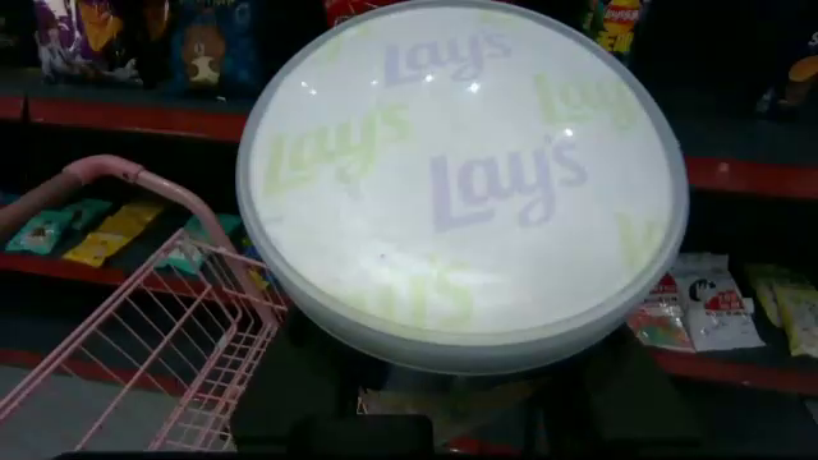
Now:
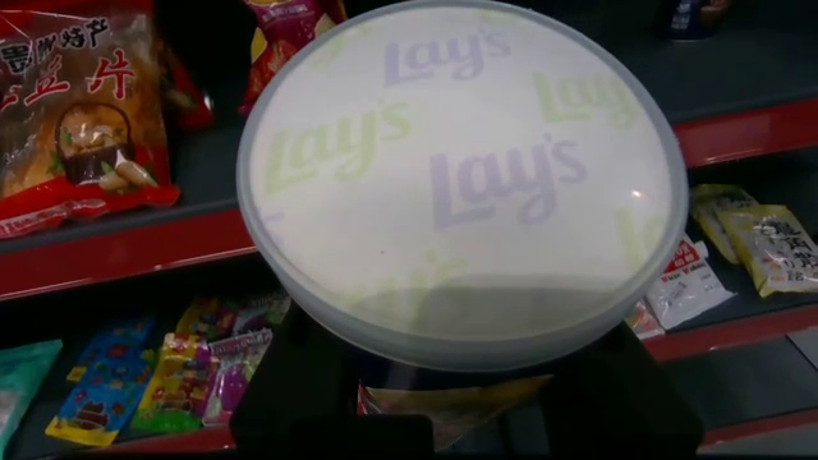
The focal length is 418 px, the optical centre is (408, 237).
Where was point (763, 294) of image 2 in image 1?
[794, 354]
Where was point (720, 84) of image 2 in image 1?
[777, 146]
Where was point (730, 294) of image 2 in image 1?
[763, 343]
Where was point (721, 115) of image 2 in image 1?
[770, 160]
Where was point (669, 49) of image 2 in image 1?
[751, 122]
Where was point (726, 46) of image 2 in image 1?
[794, 130]
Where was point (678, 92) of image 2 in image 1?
[745, 144]
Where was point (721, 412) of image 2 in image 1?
out of view
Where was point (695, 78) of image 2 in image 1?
[762, 140]
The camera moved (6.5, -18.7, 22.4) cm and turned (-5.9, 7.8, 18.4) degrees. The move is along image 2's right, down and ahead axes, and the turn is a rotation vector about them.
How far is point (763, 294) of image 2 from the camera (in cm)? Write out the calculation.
Same point in image 1: (794, 354)
Lens distortion: small
With the camera's turn undone = (794, 354) rotated by (5.9, -7.8, -18.4) degrees = (706, 196)
Shift in y = 196 − 294 = -98 px
Pixels from centre = 196 − 237 = -41 px
Depth = (focal length × move down − pixels from centre × move ahead) ÷ shift = (418 × (-18.7) − (-41) × 22.4) ÷ (-98) = (-7816.6 − (-918.4)) ÷ (-98) = -6898.2 ÷ (-98) = 70.4 cm
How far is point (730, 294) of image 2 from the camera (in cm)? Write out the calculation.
Same point in image 1: (763, 343)
Lens distortion: small
With the camera's turn undone = (763, 343) rotated by (5.9, -7.8, -18.4) degrees = (680, 195)
Shift in y = 195 − 294 = -99 px
Pixels from centre = 195 − 237 = -42 px
Depth = (focal length × move down − pixels from centre × move ahead) ÷ shift = (418 × (-18.7) − (-42) × 22.4) ÷ (-99) = (-7816.6 − (-940.8)) ÷ (-99) = -6875.8 ÷ (-99) = 69.5 cm
